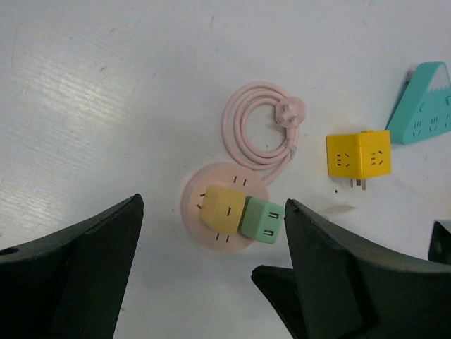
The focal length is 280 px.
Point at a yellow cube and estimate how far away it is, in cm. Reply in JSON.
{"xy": [223, 204], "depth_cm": 26.0}
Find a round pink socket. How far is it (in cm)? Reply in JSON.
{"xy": [230, 176], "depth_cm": 30.7}
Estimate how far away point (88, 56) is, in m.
0.268
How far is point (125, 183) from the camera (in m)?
0.291
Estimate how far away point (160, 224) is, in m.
0.308
